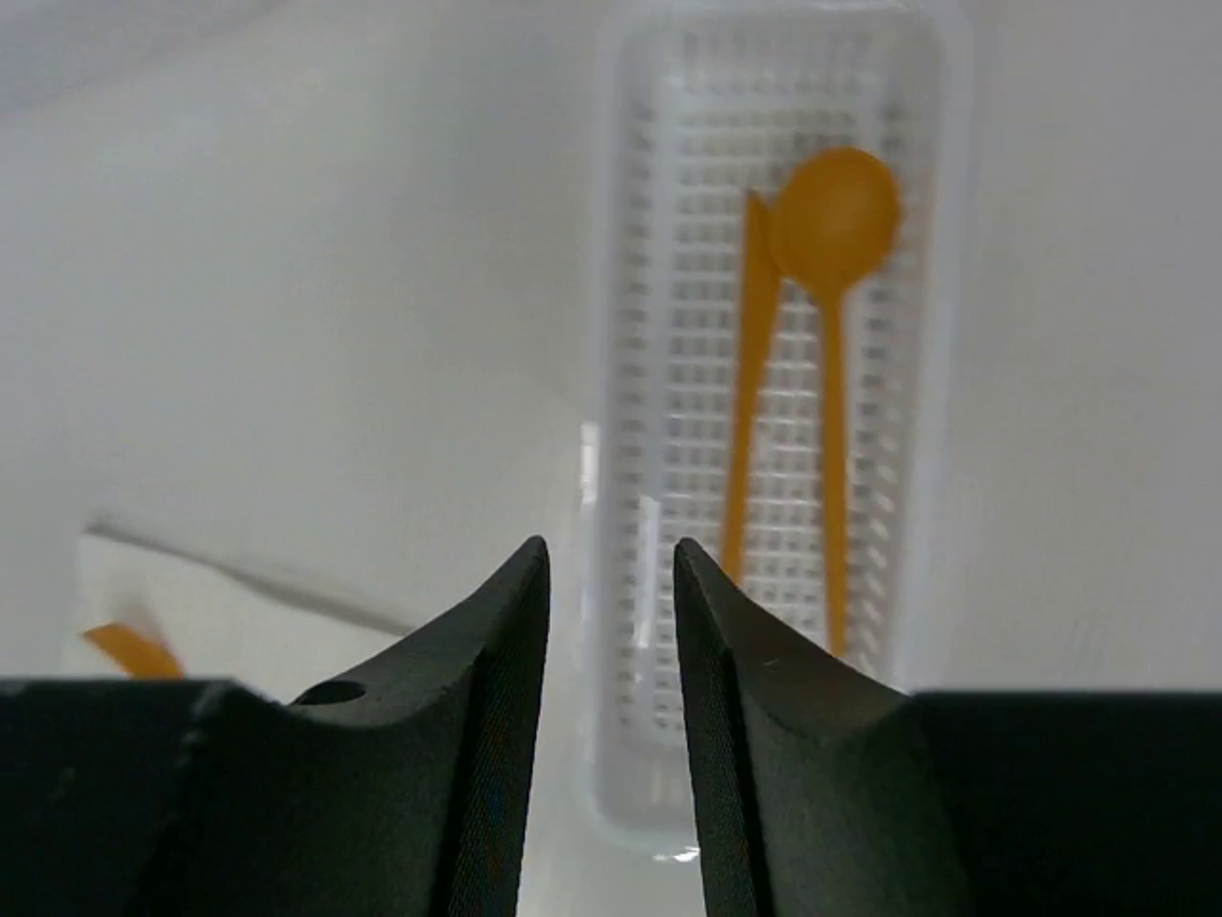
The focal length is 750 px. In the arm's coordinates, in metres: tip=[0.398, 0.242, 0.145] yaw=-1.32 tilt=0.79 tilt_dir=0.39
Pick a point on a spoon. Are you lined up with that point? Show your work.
Spoon: pixel (833, 220)
Spot straight below the gripper: (667, 472)
Offset right in the image ≈ 0.056 m
Offset up in the image ≈ 0.085 m
Image right, in the arm's axes = (cos(yaw), sin(yaw)) = (cos(-1.32), sin(-1.32)) = (0.248, -0.969)
Image up, in the arm's axes = (-sin(yaw), cos(yaw)) = (0.969, 0.248)
Move = offset right · image right + offset up · image up = 0.056 · (0.248, -0.969) + 0.085 · (0.969, 0.248) = (0.096, -0.033) m
Goal = tip + move = (0.398, 0.242) + (0.096, -0.033) = (0.494, 0.209) m
Length of the move = √(0.096² + (-0.033)²) = 0.102 m
Lined up (within 0.02 m)? 0.102 ≥ 0.02, so no
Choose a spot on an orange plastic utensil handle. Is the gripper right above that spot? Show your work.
Orange plastic utensil handle: pixel (760, 277)
Spot straight below the gripper: (667, 472)
Offset right in the image ≈ 0.033 m
Offset up in the image ≈ 0.069 m
Image right, in the arm's axes = (cos(yaw), sin(yaw)) = (cos(-1.32), sin(-1.32)) = (0.248, -0.969)
Image up, in the arm's axes = (-sin(yaw), cos(yaw)) = (0.969, 0.248)
Move = offset right · image right + offset up · image up = 0.033 · (0.248, -0.969) + 0.069 · (0.969, 0.248) = (0.075, -0.015) m
Goal = tip + move = (0.398, 0.242) + (0.075, -0.015) = (0.473, 0.227) m
Length of the move = √(0.075² + (-0.015)²) = 0.076 m
Lined up (within 0.02 m)? 0.076 ≥ 0.02, so no
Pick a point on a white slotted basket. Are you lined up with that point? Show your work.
White slotted basket: pixel (732, 94)
Spot straight below the gripper: (667, 472)
Offset right in the image ≈ 0.023 m
Offset up in the image ≈ 0.129 m
Image right, in the arm's axes = (cos(yaw), sin(yaw)) = (cos(-1.32), sin(-1.32)) = (0.248, -0.969)
Image up, in the arm's axes = (-sin(yaw), cos(yaw)) = (0.969, 0.248)
Move = offset right · image right + offset up · image up = 0.023 · (0.248, -0.969) + 0.129 · (0.969, 0.248) = (0.131, 0.010) m
Goal = tip + move = (0.398, 0.242) + (0.131, 0.010) = (0.529, 0.252) m
Length of the move = √(0.131² + 0.010²) = 0.131 m
Lined up (within 0.02 m)? 0.131 ≥ 0.02, so no
